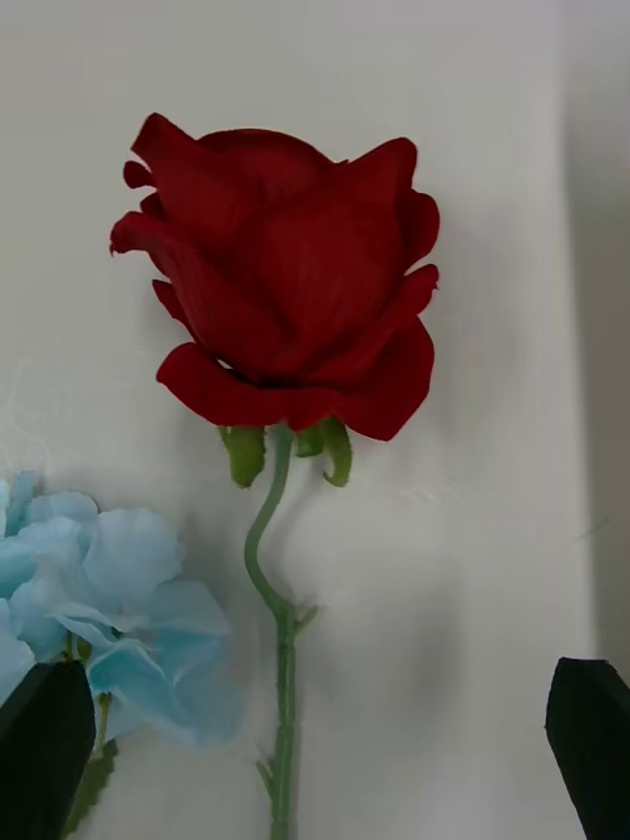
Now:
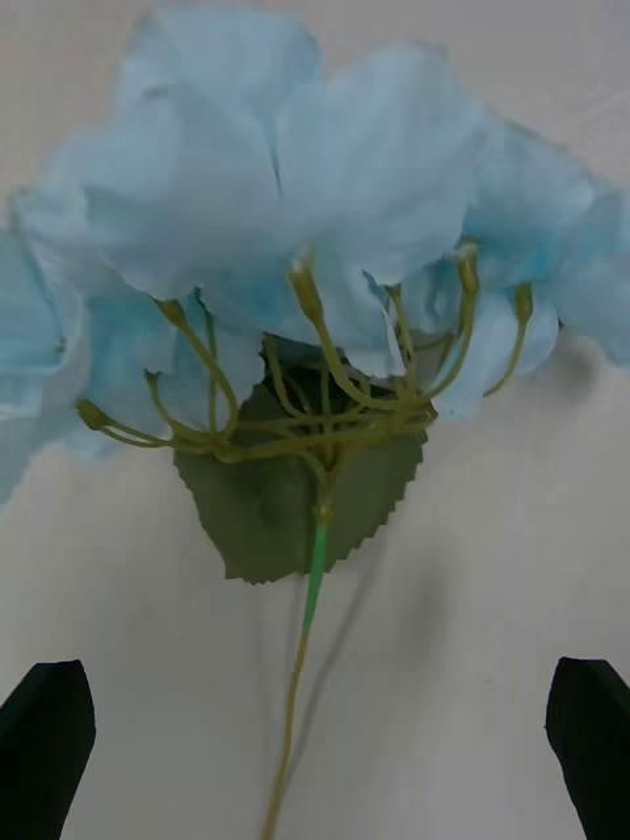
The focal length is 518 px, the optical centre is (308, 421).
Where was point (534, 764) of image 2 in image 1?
out of view
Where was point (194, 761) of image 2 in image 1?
out of view
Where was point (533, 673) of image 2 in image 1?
out of view
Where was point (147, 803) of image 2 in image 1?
out of view
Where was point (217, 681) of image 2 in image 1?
out of view
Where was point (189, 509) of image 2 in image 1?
out of view
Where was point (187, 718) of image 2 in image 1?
out of view
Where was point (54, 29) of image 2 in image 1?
out of view
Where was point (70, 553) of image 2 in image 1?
out of view
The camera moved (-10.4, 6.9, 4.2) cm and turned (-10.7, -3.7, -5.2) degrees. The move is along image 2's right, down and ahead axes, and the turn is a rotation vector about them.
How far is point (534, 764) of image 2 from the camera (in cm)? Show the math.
Match in image 1: out of view, so can't triangulate
Estimated depth ~ 17.9 cm
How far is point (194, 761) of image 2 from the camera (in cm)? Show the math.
Match in image 1: out of view, so can't triangulate
Estimated depth ~ 21.9 cm
